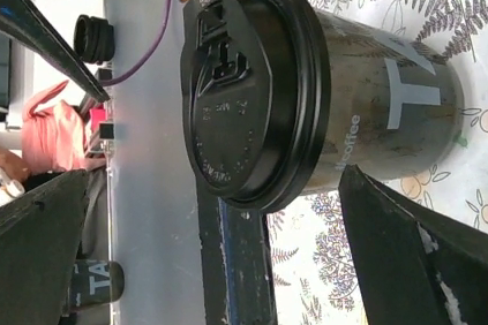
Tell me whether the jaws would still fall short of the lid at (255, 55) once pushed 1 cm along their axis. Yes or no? yes
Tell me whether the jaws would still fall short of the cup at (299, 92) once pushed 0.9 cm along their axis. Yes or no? yes
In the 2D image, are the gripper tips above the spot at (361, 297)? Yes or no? Yes.
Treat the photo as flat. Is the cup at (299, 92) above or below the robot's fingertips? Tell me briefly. The cup at (299, 92) appears above the robot's fingertips in the photo.
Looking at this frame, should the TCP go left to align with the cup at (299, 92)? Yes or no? no
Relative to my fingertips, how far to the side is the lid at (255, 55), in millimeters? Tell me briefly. Measured left/right from the fingertips, the lid at (255, 55) sits 13 mm to the right.
